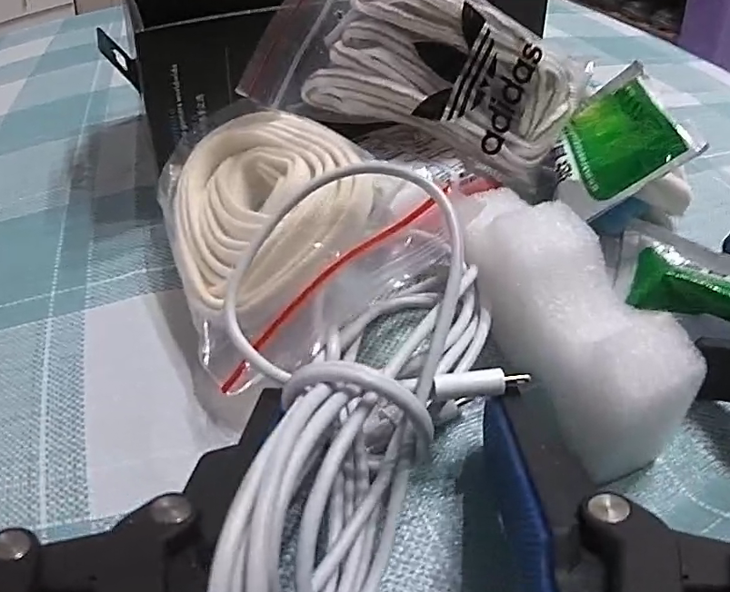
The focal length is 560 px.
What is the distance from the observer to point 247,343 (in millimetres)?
129

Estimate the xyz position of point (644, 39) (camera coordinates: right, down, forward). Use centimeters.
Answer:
(25.9, -23.6, 43.3)

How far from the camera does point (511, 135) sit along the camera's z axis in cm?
19.1

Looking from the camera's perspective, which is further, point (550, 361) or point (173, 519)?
point (550, 361)

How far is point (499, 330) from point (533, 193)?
0.09 metres

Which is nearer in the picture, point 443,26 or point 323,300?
point 323,300

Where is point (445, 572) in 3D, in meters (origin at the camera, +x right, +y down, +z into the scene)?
(0.016, 0.058, 0.106)

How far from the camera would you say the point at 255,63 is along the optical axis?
0.17 metres

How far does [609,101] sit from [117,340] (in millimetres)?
198

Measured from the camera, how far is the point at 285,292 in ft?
0.45

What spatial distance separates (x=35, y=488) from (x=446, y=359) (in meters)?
0.11

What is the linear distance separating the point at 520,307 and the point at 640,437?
0.04 metres

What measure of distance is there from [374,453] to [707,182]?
0.22 metres

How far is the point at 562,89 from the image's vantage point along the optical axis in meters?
0.20

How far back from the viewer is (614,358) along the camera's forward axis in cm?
10.8

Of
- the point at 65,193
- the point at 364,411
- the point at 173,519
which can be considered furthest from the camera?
the point at 65,193

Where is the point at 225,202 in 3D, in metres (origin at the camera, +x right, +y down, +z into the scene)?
(-0.041, -0.027, 0.159)

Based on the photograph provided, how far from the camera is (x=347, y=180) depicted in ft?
0.48

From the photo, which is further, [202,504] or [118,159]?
[118,159]

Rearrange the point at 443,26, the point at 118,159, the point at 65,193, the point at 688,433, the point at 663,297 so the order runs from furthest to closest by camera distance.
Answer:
the point at 118,159
the point at 65,193
the point at 443,26
the point at 663,297
the point at 688,433

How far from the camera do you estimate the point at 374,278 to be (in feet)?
0.44

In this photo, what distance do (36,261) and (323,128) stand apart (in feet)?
0.38

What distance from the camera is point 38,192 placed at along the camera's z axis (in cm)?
21.9
